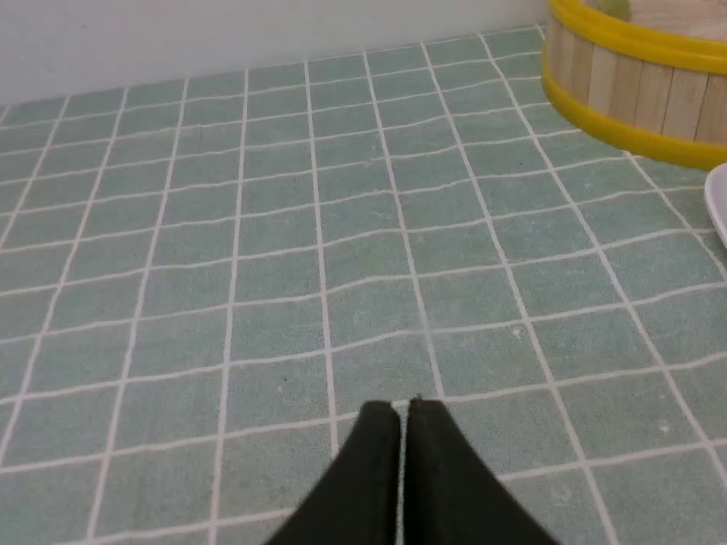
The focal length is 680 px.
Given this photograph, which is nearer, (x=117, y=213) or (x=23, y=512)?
(x=23, y=512)

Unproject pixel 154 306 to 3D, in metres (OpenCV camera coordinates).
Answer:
(-0.103, 0.017, 0.344)

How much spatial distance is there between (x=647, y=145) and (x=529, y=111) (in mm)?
90

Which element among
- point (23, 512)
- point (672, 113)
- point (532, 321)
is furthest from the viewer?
point (672, 113)

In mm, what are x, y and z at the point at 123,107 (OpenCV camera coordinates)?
(-177, -122, 515)

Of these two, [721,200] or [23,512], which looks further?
[721,200]

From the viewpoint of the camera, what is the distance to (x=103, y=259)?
0.377m

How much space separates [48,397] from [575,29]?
1.124ft

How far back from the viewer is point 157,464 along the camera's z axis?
0.272 metres

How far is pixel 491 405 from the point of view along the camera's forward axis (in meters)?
0.278

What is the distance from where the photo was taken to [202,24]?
0.532 metres

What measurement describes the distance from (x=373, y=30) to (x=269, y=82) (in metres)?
0.099

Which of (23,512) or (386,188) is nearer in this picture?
(23,512)

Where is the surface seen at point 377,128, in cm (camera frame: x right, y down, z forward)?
(1.0, -9.7, 46.2)

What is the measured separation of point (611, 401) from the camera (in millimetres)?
273

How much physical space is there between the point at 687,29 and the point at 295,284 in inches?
13.10

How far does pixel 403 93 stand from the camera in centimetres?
49.8

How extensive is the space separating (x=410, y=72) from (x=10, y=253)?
11.93 inches

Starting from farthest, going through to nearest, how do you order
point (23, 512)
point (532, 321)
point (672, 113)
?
point (672, 113), point (532, 321), point (23, 512)

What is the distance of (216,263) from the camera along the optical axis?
366mm

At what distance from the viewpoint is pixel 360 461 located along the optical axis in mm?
92

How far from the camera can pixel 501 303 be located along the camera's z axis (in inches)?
12.70

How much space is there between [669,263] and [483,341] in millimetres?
107
